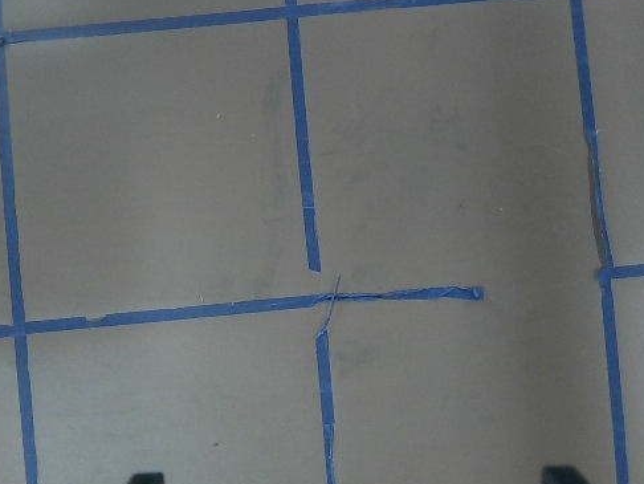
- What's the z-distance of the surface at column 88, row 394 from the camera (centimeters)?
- Around 49 cm.
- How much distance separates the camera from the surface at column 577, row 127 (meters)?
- Its depth is about 0.52 m.
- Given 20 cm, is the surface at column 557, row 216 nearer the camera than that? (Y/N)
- N.
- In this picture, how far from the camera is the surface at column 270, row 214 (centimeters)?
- 50 cm.
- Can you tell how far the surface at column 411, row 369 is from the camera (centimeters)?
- 50 cm.
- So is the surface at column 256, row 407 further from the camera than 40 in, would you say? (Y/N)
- N.
